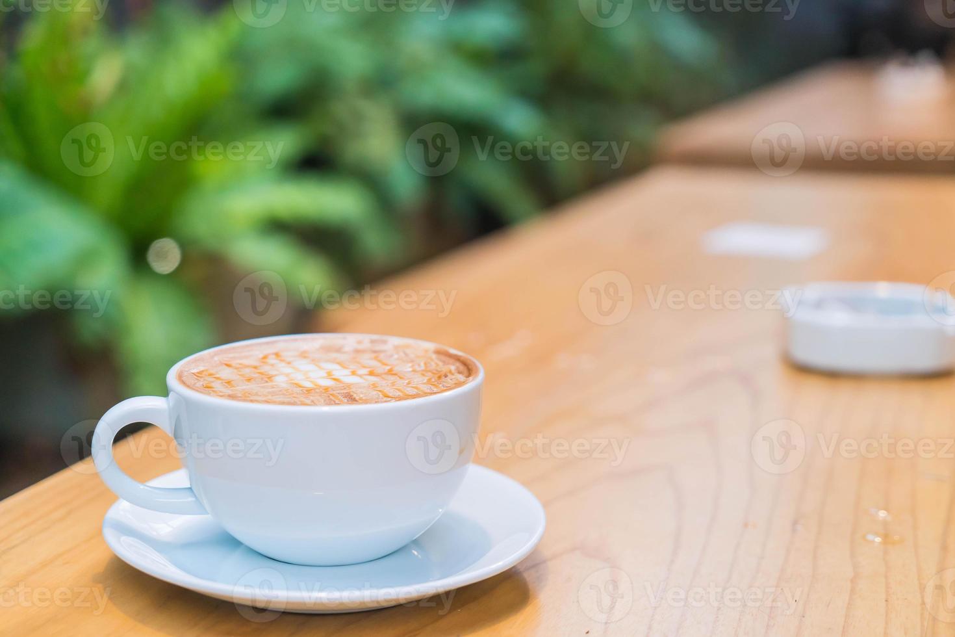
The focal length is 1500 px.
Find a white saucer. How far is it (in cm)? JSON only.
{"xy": [378, 584], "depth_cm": 53.1}
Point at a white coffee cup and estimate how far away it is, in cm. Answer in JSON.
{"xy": [305, 467], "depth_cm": 51.5}
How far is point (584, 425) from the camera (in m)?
0.720
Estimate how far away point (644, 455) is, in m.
0.684
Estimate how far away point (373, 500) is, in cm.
52.4
